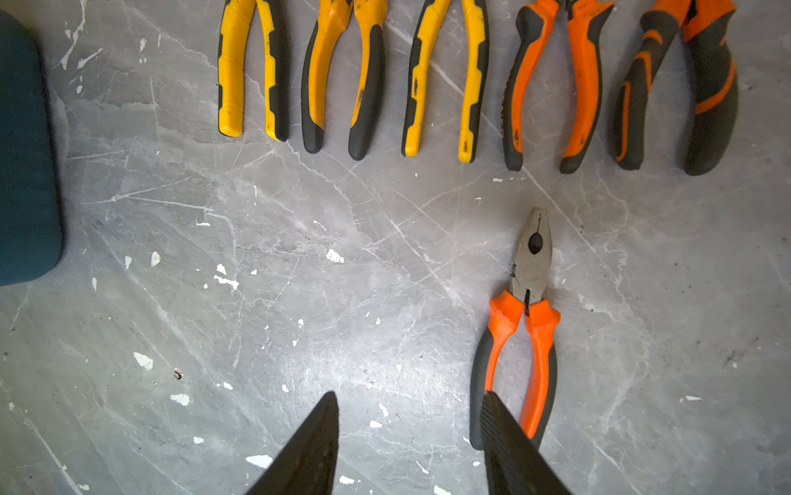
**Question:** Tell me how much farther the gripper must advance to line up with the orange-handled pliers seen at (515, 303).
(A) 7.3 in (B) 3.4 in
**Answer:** (B) 3.4 in

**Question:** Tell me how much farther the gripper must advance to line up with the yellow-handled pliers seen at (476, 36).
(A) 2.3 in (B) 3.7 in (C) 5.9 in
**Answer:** (C) 5.9 in

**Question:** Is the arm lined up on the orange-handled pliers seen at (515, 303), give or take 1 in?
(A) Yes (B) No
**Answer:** (B) No

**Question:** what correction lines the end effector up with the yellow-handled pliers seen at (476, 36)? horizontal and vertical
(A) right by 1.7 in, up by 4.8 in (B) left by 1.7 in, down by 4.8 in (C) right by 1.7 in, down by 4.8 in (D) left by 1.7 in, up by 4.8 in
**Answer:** (A) right by 1.7 in, up by 4.8 in

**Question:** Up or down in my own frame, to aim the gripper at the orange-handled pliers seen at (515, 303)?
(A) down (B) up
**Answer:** (A) down

